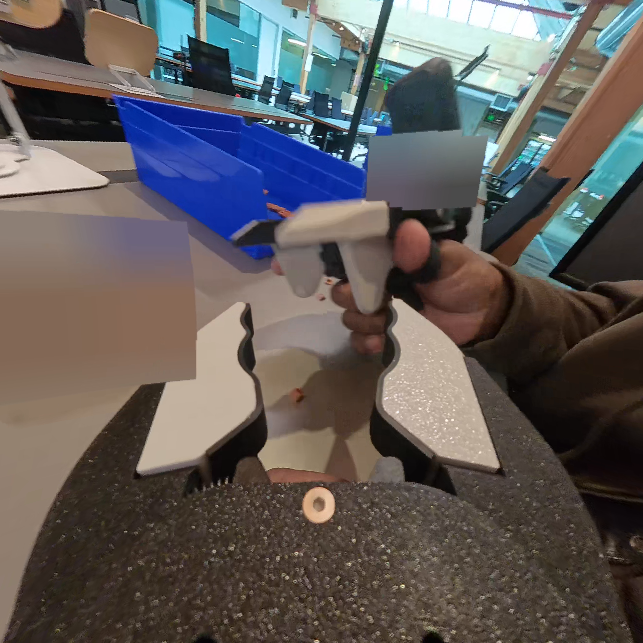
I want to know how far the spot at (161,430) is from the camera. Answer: 0.067 m
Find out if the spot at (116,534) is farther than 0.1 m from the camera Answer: no
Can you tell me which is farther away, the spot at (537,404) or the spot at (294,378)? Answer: the spot at (537,404)
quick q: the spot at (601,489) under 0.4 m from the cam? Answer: yes
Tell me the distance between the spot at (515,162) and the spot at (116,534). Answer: 6.441 m
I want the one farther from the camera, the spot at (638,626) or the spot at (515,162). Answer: the spot at (515,162)
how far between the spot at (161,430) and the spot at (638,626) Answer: 0.236 m
